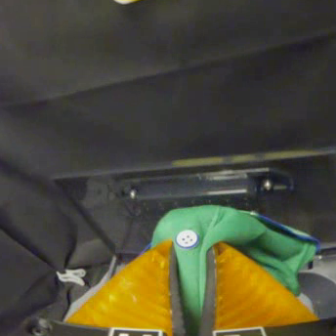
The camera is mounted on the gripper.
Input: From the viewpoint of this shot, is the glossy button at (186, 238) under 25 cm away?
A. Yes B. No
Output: A. Yes
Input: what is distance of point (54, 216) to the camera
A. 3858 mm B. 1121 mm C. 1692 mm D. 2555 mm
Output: B. 1121 mm
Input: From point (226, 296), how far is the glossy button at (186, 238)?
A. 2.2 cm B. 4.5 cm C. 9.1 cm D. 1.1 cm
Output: B. 4.5 cm
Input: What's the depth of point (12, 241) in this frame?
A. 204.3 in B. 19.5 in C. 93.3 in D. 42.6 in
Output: D. 42.6 in
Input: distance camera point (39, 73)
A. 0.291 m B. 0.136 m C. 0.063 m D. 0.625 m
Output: D. 0.625 m
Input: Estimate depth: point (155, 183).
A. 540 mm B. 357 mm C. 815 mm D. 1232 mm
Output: B. 357 mm
